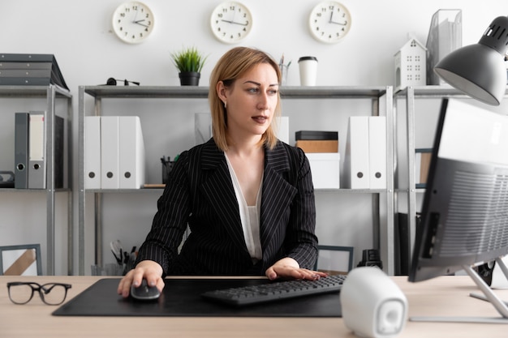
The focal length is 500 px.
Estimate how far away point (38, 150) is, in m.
2.55
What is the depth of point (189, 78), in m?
2.64
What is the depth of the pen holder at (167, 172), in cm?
265.4
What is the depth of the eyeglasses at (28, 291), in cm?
110.4
